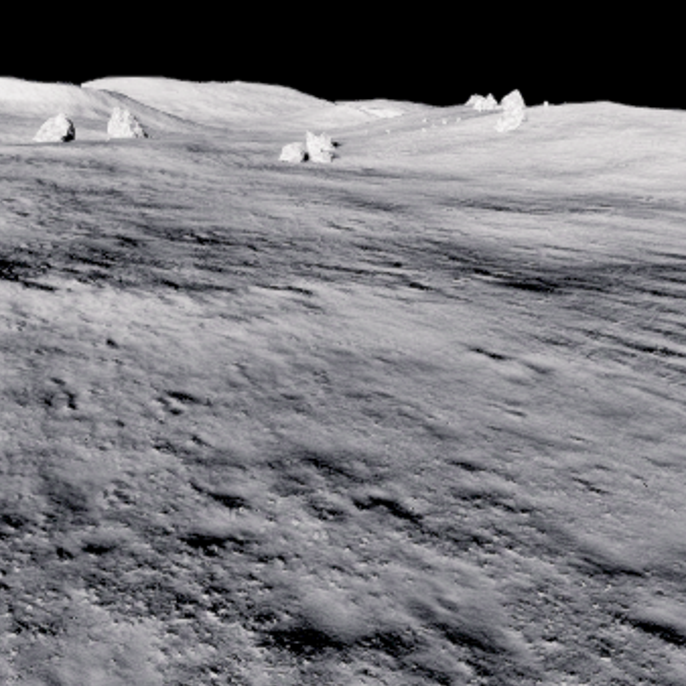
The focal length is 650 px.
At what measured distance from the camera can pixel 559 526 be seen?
9.46 metres

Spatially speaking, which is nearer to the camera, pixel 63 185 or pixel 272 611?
pixel 272 611

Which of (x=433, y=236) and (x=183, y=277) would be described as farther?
(x=433, y=236)

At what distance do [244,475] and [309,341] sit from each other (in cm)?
712

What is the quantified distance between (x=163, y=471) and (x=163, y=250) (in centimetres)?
1865

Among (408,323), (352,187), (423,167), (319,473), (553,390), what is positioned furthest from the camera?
(423,167)

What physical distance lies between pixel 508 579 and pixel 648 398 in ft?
27.2

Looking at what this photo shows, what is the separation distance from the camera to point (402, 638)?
7023mm

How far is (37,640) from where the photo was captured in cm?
650

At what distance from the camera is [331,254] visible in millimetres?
28891

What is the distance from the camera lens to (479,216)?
44.0 m

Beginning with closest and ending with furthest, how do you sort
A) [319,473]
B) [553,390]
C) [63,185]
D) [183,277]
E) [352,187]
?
[319,473] < [553,390] < [183,277] < [63,185] < [352,187]

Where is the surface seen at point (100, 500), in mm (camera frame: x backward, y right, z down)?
(-9093, -3508, 2280)

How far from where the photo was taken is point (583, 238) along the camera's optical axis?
126ft

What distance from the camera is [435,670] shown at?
6618 millimetres

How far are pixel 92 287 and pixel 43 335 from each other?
5.11 m

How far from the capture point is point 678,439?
504 inches

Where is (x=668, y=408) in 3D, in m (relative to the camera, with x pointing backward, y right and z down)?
(-14.30, 7.01, 1.46)

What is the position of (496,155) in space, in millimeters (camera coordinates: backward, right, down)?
(-76527, 17312, -21174)

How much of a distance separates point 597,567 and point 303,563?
3914 millimetres

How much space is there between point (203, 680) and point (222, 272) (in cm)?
1886

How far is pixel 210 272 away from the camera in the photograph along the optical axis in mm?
23715

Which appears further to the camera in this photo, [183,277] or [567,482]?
[183,277]
